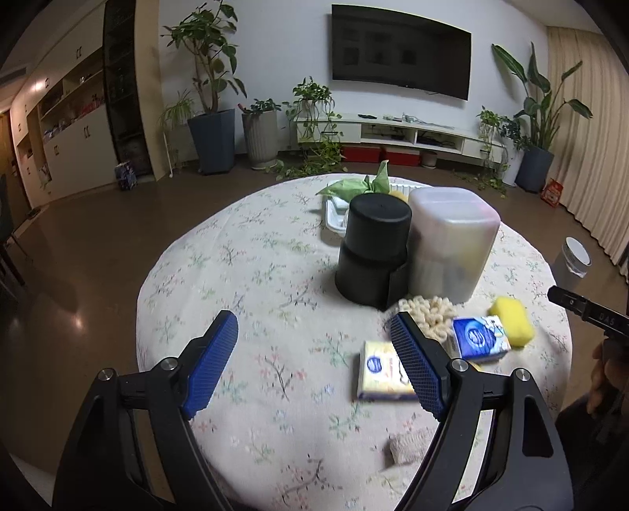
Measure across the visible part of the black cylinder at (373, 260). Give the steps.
Real size ~ 13.1 cm
Endpoints: (365, 305), (387, 194)
Size in the image = sqrt((387 - 365)**2 + (305 - 194)**2) = 113 px
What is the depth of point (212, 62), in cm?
146.6
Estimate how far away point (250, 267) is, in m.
0.336
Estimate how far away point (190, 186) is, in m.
1.763
